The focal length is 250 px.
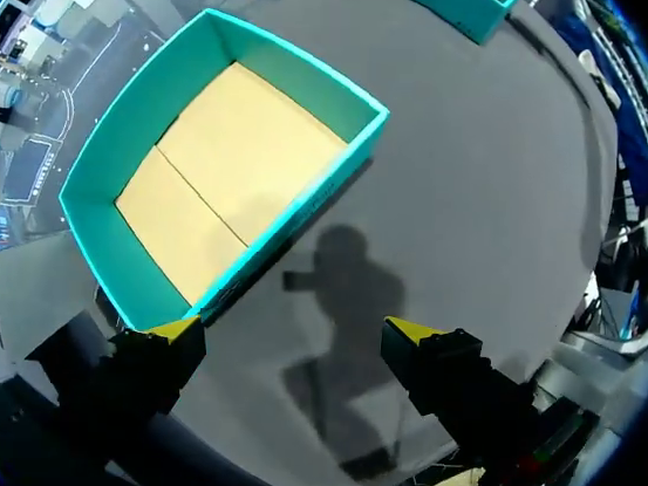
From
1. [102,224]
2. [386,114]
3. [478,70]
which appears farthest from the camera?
[478,70]

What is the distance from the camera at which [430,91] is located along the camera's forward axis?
33.6cm

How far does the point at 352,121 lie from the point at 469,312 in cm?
34.1

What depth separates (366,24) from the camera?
33.1 cm

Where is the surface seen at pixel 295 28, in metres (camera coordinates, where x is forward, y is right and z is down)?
(0.333, -0.044, -0.400)

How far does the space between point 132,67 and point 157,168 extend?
316mm

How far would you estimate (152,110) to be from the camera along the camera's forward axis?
0.27m

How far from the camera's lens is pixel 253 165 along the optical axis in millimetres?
337

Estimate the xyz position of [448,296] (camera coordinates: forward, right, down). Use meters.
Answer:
(0.349, 0.196, 0.085)

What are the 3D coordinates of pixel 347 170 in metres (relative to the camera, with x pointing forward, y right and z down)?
(0.280, 0.028, -0.084)

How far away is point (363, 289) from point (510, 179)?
32.8 centimetres

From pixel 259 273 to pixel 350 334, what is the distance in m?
0.16

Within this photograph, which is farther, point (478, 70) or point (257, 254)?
point (478, 70)

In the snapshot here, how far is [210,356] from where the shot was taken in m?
0.36

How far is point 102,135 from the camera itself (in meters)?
0.22

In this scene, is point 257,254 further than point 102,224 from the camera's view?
No

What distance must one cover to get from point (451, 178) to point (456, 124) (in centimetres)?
9.9

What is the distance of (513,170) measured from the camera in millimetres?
339

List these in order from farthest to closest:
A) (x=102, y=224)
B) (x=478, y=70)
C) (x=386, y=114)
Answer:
(x=478, y=70)
(x=102, y=224)
(x=386, y=114)

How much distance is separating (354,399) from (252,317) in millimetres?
223

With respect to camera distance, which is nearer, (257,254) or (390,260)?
(257,254)

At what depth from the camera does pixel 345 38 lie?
334 millimetres

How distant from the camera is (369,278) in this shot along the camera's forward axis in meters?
0.35
